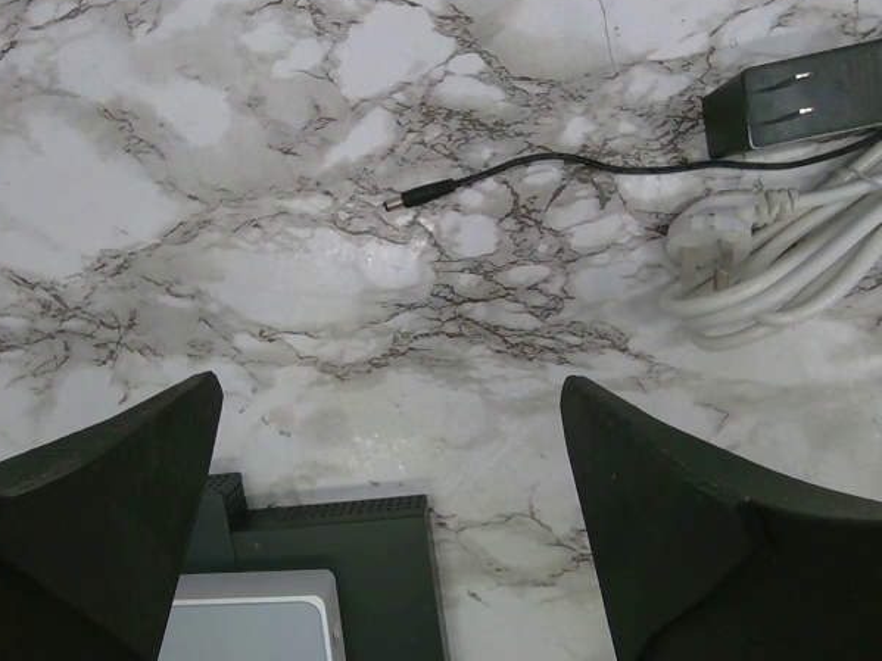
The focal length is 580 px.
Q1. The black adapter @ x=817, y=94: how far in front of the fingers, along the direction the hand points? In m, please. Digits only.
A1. 0.126

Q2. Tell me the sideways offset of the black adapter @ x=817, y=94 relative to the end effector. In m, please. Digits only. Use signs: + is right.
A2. 0.163

